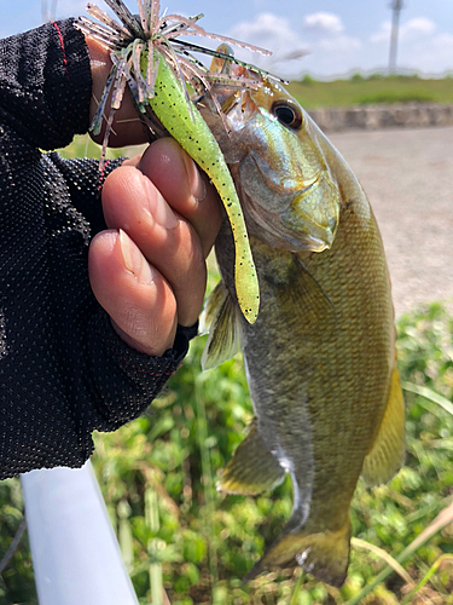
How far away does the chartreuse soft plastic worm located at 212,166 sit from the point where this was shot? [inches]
7.3 inches.
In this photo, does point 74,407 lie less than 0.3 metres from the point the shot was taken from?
Yes.
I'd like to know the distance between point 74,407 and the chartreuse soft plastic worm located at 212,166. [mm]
84 millimetres.
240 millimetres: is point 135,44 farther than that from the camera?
No.
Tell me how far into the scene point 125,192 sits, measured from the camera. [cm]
18.9 centimetres.
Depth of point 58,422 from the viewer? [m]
0.210 metres.
